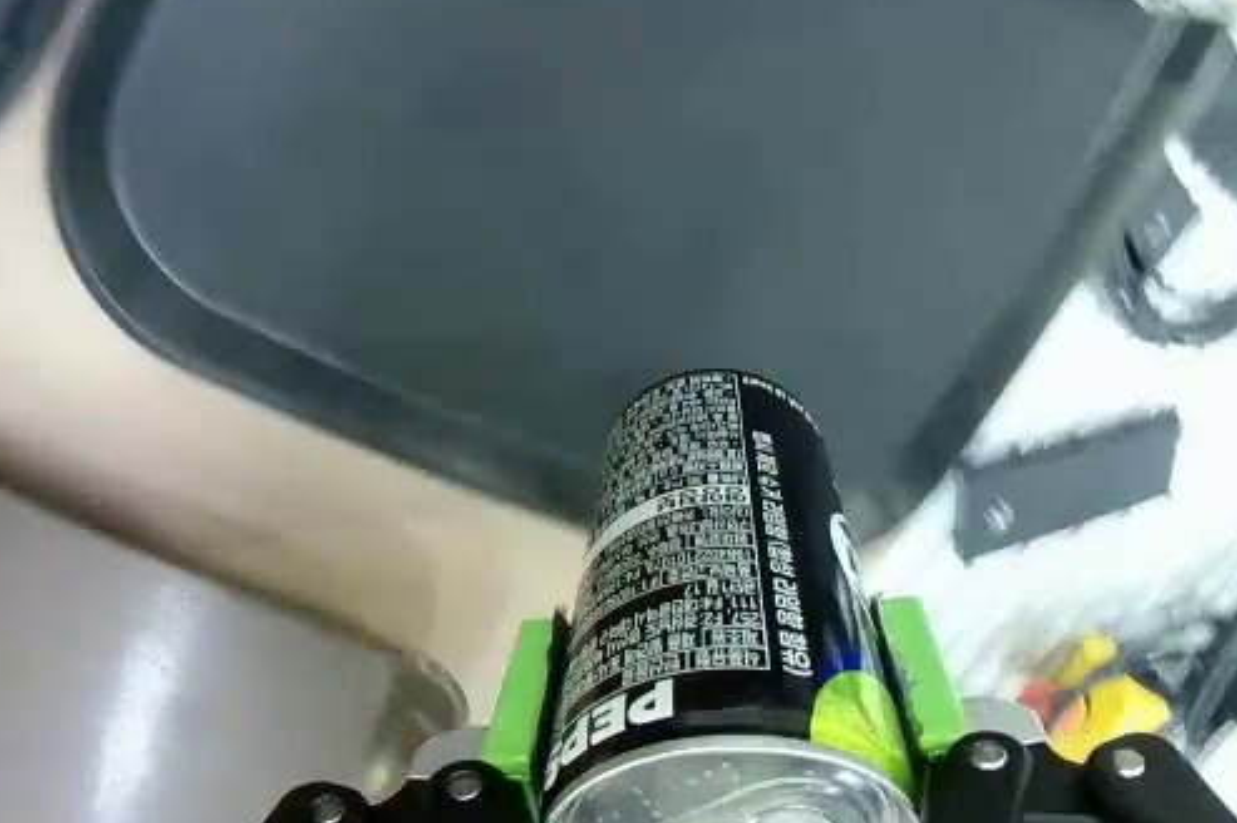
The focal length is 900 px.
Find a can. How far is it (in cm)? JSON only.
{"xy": [728, 819], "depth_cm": 10.2}
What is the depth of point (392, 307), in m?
0.219
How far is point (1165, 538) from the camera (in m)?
0.571
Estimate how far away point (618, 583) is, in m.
0.129
